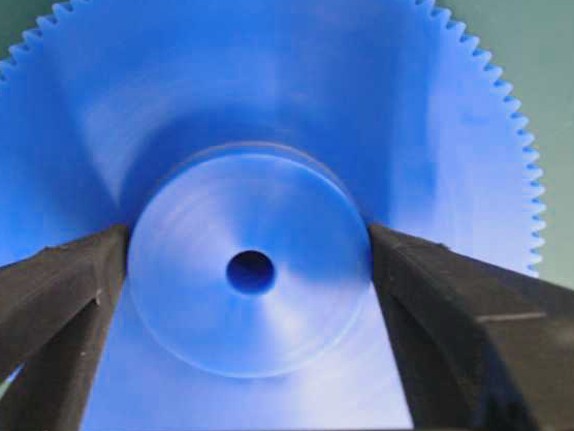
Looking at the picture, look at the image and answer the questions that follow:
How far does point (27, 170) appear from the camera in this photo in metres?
0.163

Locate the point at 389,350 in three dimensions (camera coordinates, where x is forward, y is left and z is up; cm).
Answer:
(18.5, -2.9, -3.8)

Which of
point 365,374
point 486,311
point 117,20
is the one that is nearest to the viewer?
point 486,311

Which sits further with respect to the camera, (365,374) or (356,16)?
(365,374)

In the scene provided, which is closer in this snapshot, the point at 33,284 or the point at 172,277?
the point at 33,284

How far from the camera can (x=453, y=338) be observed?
0.110 metres

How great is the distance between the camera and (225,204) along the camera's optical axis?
0.525 feet

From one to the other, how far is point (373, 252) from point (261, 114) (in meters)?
0.043

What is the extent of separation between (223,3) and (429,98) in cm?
5.5

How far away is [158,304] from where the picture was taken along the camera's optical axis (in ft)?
0.548

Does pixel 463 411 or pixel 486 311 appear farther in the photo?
pixel 463 411

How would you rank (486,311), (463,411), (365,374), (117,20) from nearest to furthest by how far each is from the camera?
1. (486,311)
2. (463,411)
3. (117,20)
4. (365,374)

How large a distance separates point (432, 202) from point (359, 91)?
0.116ft

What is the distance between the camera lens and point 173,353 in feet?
0.563

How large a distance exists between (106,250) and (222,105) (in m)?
0.045

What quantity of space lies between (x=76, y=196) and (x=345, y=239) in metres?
0.069

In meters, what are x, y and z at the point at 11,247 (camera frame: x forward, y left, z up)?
(0.170, 0.072, -0.008)

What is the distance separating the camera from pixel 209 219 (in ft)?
0.528

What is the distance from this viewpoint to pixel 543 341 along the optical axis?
9.4 cm

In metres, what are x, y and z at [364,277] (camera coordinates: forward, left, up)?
(0.169, -0.020, -0.016)

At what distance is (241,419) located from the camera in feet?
0.628

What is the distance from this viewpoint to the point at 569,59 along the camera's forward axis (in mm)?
177

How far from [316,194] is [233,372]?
53 millimetres
